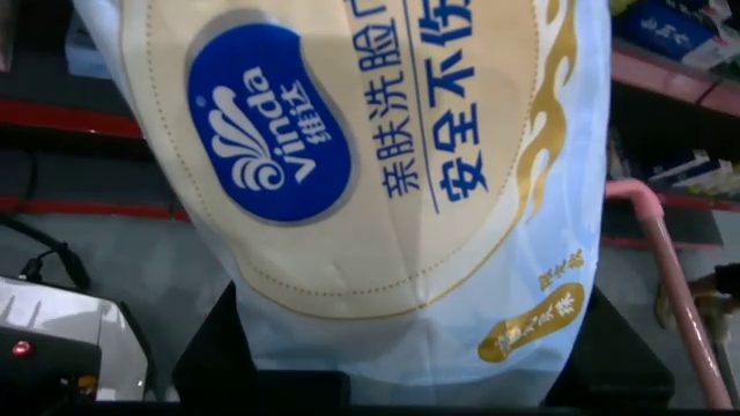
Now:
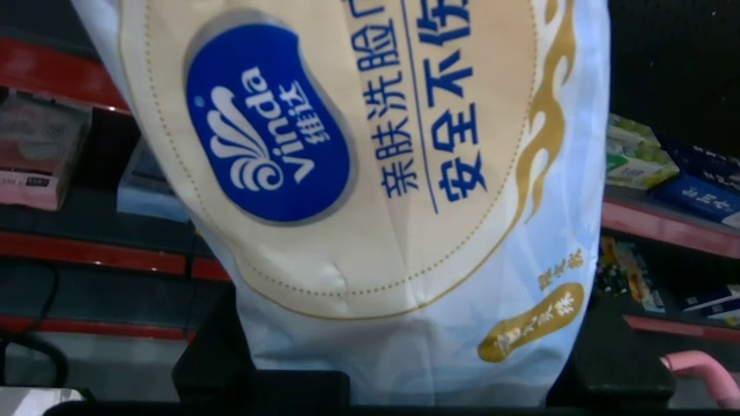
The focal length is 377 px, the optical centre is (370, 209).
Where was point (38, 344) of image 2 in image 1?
[31, 230]
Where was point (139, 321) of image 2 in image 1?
[123, 202]
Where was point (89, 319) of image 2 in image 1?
[75, 200]
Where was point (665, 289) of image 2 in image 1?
[633, 158]
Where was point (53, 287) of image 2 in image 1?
[33, 170]
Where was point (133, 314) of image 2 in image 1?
[117, 196]
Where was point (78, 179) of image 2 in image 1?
[21, 41]
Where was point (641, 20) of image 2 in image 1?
out of view
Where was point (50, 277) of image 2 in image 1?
[28, 162]
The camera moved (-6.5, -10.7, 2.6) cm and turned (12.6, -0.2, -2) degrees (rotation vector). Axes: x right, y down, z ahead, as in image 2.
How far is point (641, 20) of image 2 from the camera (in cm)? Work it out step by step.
In image 1: out of view, so can't triangulate
Estimated depth ≈ 60.1 cm
